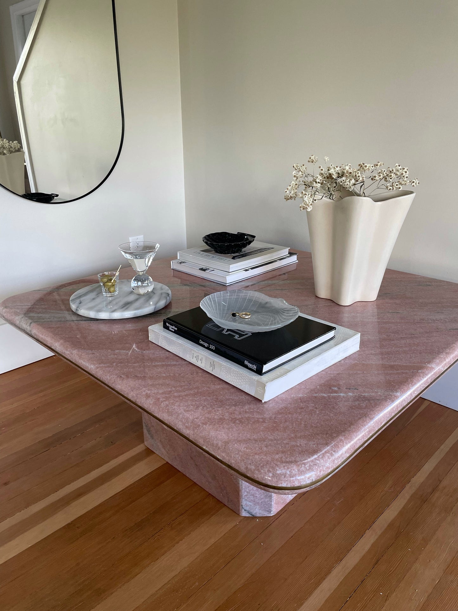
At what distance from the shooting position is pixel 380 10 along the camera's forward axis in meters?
1.27

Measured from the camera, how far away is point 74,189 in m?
1.72

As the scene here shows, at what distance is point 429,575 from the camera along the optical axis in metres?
0.89

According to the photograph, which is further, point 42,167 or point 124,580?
point 42,167

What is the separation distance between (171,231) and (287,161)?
728 mm

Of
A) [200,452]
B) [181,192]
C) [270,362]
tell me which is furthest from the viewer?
[181,192]

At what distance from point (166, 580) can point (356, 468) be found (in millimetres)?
586

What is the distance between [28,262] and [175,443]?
99 cm

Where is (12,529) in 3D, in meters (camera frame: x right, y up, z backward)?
(-0.52, -0.53, -1.01)

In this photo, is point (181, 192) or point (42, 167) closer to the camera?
point (42, 167)

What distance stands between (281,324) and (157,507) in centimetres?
63

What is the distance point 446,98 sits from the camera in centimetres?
120

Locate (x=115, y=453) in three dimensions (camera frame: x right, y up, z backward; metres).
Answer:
(-0.34, -0.44, -1.25)

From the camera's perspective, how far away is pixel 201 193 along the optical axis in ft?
6.64

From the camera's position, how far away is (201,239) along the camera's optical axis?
6.92 feet

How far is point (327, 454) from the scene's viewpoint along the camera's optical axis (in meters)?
0.56

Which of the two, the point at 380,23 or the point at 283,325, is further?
the point at 380,23

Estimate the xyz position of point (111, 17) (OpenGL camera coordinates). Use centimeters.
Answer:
(-46, 112, -165)

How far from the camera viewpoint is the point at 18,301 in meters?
1.12

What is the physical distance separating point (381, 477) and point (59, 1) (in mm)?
1914

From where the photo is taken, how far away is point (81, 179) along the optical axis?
1728 millimetres

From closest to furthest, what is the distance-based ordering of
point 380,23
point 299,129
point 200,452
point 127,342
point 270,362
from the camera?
point 270,362 < point 127,342 < point 200,452 < point 380,23 < point 299,129

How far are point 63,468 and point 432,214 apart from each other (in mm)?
1333
